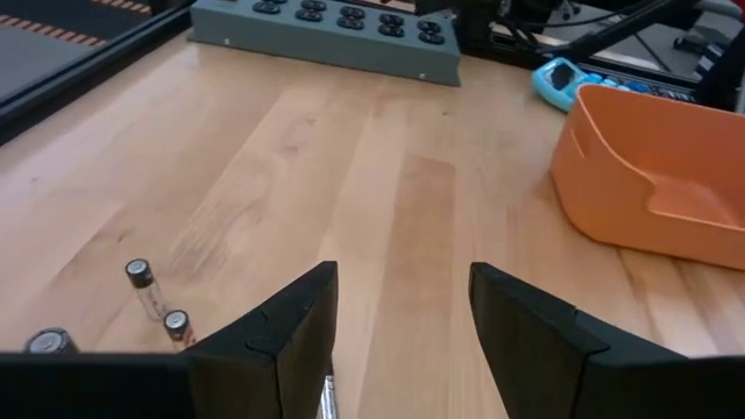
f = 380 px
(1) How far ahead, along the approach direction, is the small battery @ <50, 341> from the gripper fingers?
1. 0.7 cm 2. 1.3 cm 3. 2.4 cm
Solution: 3. 2.4 cm
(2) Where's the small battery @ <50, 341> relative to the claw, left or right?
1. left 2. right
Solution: 1. left
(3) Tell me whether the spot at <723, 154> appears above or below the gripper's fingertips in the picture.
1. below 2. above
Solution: 2. above
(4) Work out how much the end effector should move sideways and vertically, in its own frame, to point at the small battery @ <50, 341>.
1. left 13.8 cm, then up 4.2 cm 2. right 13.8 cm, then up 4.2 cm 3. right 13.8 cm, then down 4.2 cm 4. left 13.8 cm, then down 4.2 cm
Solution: 4. left 13.8 cm, then down 4.2 cm
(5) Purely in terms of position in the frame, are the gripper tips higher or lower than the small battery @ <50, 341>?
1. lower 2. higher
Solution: 2. higher
